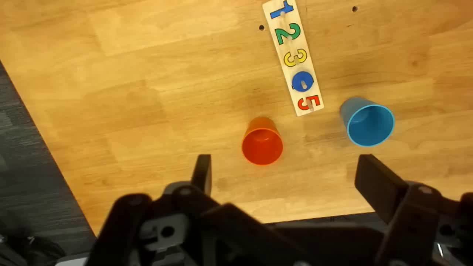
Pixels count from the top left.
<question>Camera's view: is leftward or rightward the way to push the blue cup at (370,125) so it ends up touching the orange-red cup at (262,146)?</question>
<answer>leftward</answer>
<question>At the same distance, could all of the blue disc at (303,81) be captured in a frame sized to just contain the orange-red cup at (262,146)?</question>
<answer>yes</answer>
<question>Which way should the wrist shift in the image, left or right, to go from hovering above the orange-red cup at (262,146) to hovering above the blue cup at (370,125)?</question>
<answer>right</answer>
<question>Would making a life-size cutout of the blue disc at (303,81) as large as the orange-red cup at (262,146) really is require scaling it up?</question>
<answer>yes</answer>
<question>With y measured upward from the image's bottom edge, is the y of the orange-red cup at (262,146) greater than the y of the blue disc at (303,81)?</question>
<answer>no</answer>
